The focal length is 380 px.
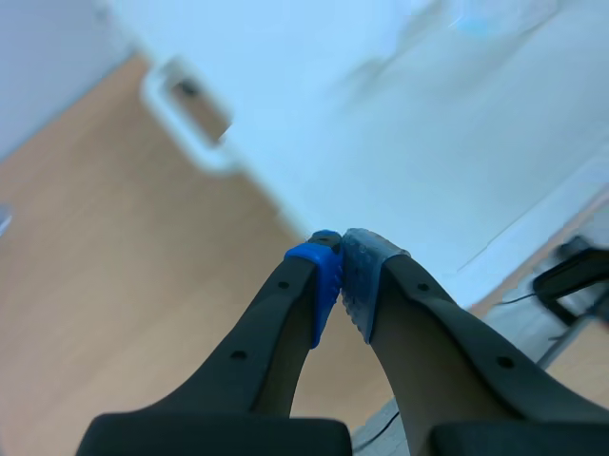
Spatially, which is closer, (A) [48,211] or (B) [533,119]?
(B) [533,119]

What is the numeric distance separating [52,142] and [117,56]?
19.3 cm

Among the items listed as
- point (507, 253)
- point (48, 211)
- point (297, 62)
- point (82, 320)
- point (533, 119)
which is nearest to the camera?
point (507, 253)

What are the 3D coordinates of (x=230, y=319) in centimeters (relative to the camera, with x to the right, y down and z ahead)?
(-9.8, 10.8, 47.7)

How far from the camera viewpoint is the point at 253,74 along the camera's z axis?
1.028ft

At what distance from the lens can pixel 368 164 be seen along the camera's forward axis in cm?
26.8

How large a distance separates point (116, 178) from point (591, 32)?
23.39 inches

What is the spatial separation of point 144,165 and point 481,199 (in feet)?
1.639

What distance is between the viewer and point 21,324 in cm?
53.8

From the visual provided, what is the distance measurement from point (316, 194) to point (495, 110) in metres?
0.141

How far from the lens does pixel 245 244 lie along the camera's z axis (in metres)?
0.502

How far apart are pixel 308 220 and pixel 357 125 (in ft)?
0.272

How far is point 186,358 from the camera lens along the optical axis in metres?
0.475

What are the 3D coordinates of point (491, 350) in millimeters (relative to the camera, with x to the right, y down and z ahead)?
(34, 21, 69)

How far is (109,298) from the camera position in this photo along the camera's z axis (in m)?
0.521

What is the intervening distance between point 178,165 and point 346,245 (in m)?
0.492

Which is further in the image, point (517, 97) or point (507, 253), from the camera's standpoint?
point (517, 97)

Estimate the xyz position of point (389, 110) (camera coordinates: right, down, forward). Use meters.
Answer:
(0.061, -0.094, 0.280)

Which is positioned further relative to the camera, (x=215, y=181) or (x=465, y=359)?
(x=215, y=181)

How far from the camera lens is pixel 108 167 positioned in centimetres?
58.9

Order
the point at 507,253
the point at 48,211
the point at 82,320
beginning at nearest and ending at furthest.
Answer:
1. the point at 507,253
2. the point at 82,320
3. the point at 48,211

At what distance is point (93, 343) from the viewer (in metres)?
0.507

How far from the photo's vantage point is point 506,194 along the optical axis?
24.3 centimetres
